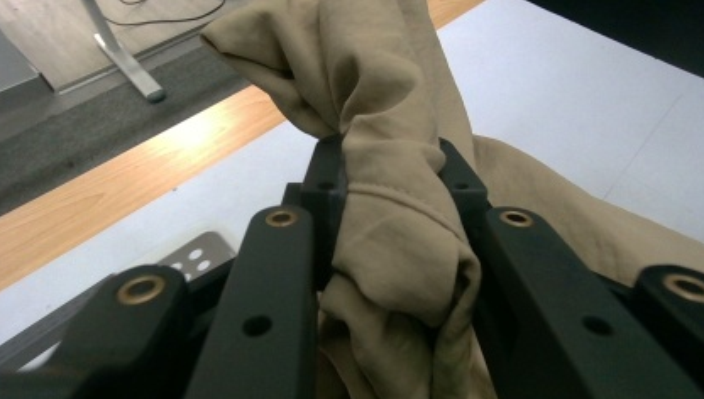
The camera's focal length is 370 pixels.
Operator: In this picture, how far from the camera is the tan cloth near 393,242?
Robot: ~7.5 centimetres
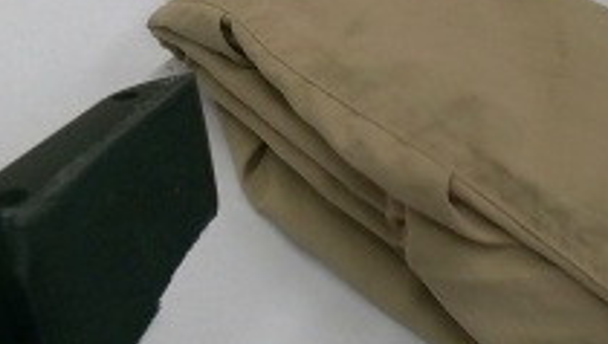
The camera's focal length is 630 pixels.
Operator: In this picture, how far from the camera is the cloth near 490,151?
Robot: ~17.6 centimetres
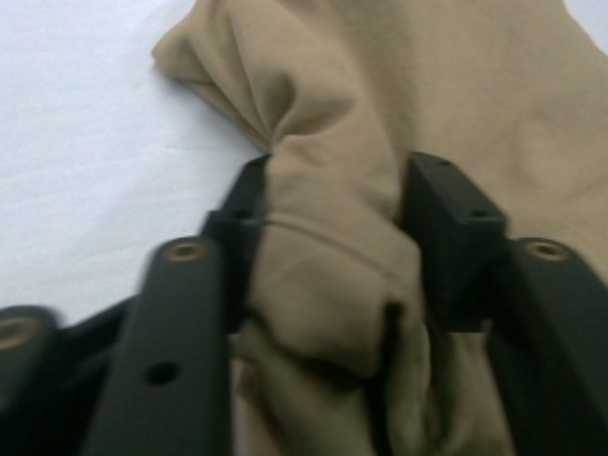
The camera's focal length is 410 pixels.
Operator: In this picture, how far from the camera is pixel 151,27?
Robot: ~11.2 centimetres
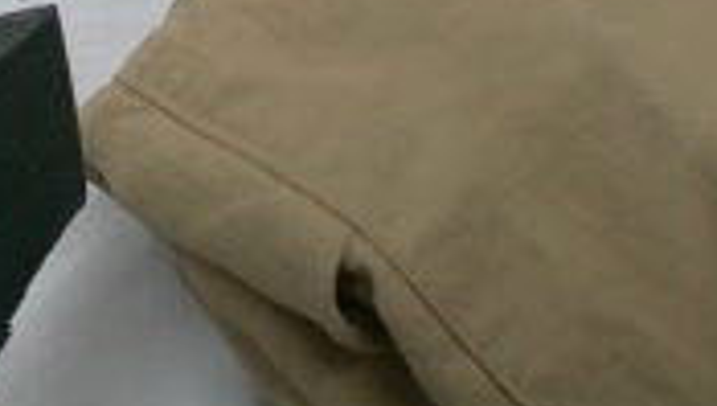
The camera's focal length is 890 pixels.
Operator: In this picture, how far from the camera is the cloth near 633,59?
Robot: ~10.3 centimetres
